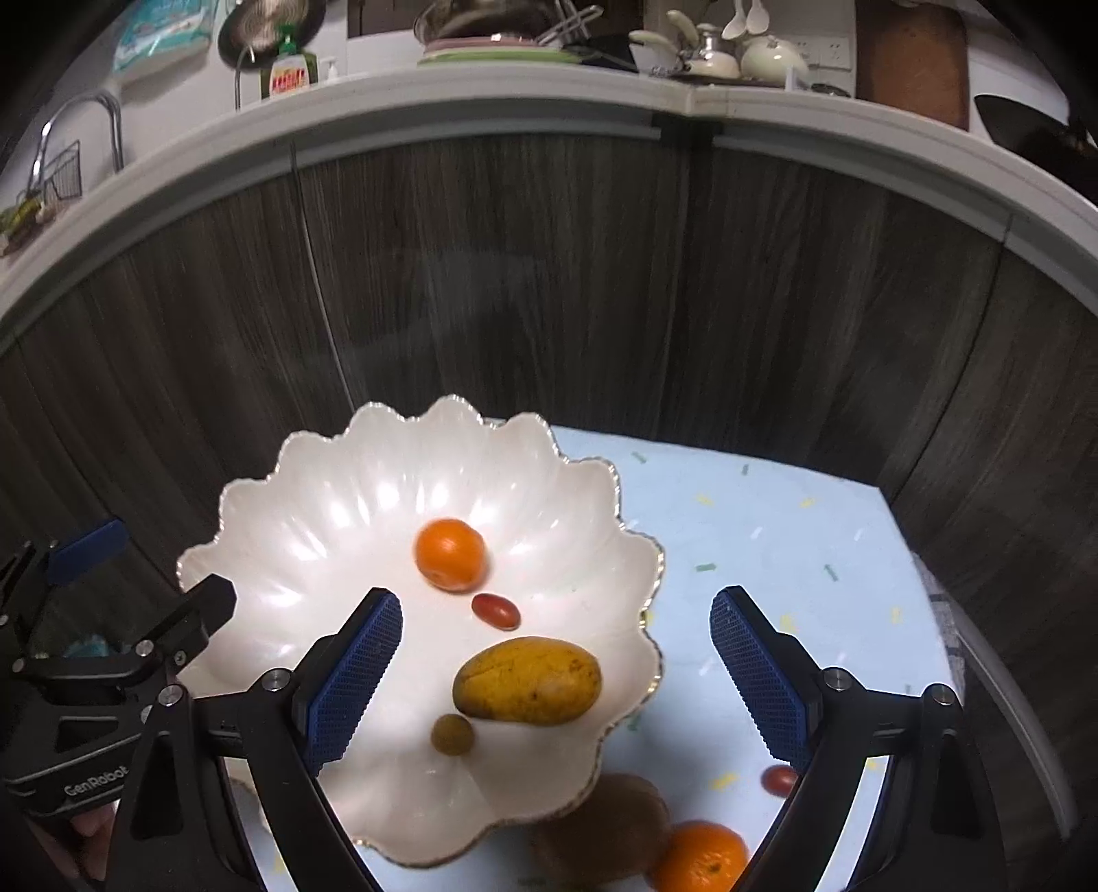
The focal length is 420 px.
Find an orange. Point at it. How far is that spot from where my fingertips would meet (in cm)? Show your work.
Where the fingertips would meet: pixel (558, 590), depth ≈ 12.9 cm
Orange: pixel (451, 556), depth ≈ 23.4 cm
Ahead = object depth - fingertip depth = 23.4 - 12.9 = 10.5 cm
Right of the fingertips ≈ -6.0 cm
Down from the fingertips ≈ 1.1 cm
Straight-line distance = √(ahead² + right² + down²) = √(10.5² + (-6.0)² + 1.1²) = 12.1 cm
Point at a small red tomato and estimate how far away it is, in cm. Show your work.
Position in the image: (497, 611)
Edge pixels: (473, 598), (520, 623)
Apparent size = √((520 - 473)² + (623 - 598)²) = 53 px
Actual size ≈ 3.1 cm
Distance from the camera = focal length · actual size / apparent size = 420 · 3.1 / 53 = 24.6 cm
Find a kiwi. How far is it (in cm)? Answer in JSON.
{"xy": [619, 831], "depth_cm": 12.7}
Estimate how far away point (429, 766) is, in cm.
17.5
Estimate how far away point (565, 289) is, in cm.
46.9
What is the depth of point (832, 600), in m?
0.246
